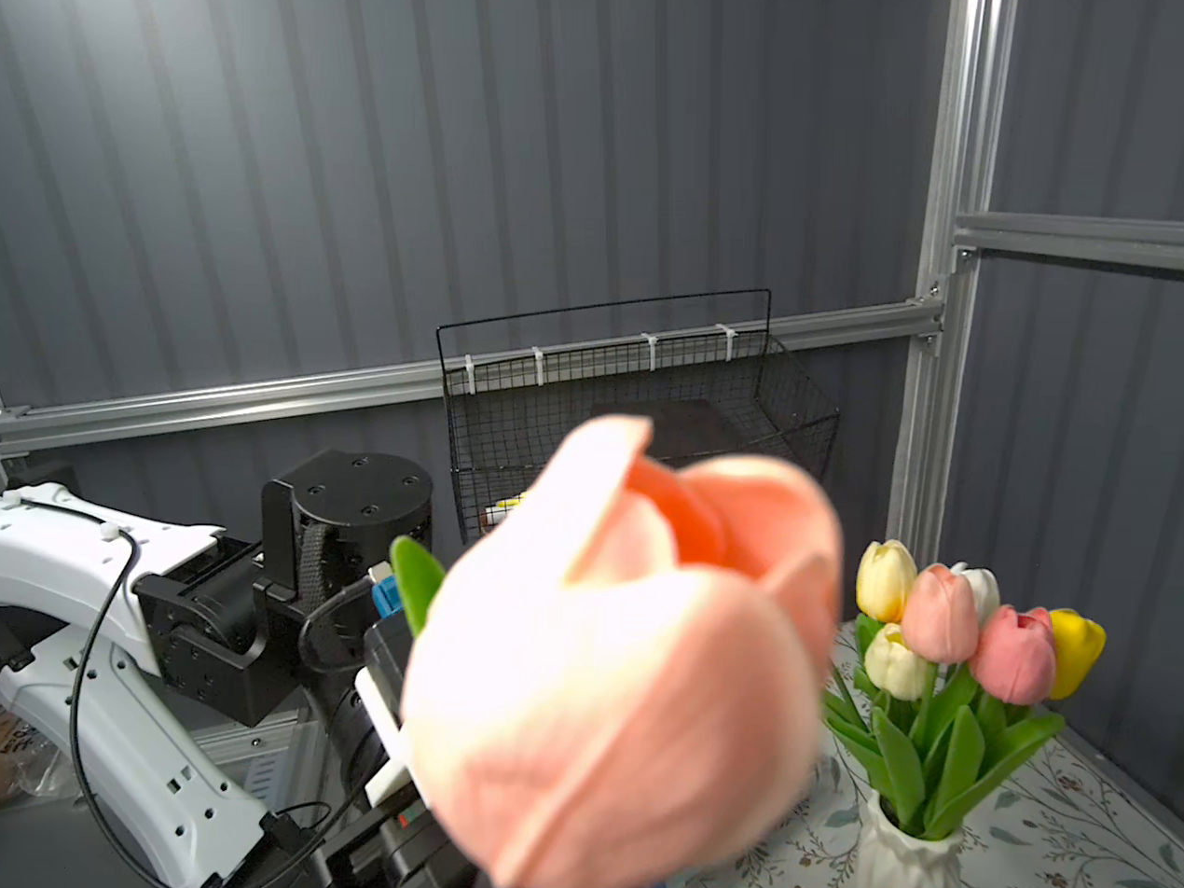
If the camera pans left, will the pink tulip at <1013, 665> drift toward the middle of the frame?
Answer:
No.
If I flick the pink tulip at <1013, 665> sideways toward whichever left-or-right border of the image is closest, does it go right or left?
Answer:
Right.
